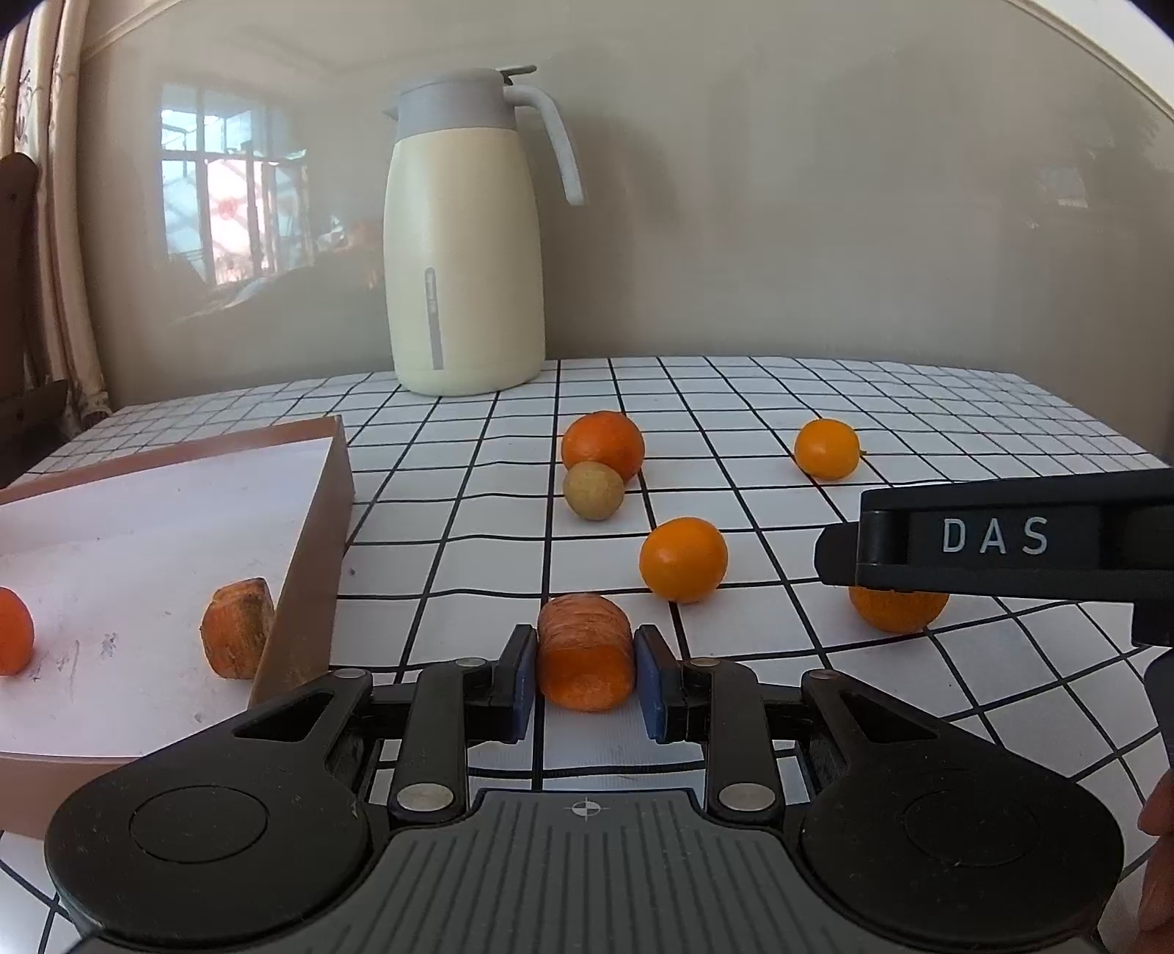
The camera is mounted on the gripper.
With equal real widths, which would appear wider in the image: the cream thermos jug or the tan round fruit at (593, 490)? the tan round fruit
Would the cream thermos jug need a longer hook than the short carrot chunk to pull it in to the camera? yes
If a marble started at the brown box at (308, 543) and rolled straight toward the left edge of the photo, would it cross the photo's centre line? no
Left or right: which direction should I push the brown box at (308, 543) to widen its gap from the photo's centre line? left
